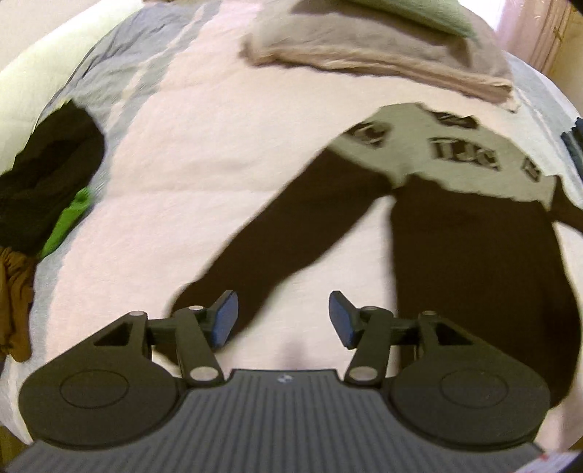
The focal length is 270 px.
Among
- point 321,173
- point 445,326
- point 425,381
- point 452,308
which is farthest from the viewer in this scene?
point 321,173

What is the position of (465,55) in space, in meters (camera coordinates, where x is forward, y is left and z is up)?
(0.466, -0.451, 0.482)

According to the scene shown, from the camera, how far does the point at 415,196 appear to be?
14.27 inches

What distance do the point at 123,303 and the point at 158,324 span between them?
268 mm

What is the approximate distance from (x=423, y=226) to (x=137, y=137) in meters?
0.521

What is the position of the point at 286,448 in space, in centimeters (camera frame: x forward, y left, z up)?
(4.1, 0.1, -3.9)

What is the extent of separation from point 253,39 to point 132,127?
0.329 metres

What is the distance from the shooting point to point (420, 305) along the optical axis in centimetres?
28.5

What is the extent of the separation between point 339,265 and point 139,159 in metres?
0.382

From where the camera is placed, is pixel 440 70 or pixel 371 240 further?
pixel 440 70

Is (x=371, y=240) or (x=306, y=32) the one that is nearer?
(x=371, y=240)

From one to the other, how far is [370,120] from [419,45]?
321 millimetres

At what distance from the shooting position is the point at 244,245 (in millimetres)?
331

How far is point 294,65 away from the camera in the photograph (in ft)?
1.778

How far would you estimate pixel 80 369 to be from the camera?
0.172 ft

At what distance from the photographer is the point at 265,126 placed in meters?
0.450

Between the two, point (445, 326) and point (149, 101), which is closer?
point (445, 326)

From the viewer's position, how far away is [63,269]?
31.7cm

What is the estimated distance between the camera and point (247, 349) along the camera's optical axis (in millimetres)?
271

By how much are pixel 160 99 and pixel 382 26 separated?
540 millimetres

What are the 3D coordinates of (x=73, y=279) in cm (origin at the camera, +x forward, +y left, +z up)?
(31.1, 32.4, -5.5)

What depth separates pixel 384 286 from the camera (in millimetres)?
301

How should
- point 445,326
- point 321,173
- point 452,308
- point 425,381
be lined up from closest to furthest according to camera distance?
point 425,381 < point 445,326 < point 452,308 < point 321,173
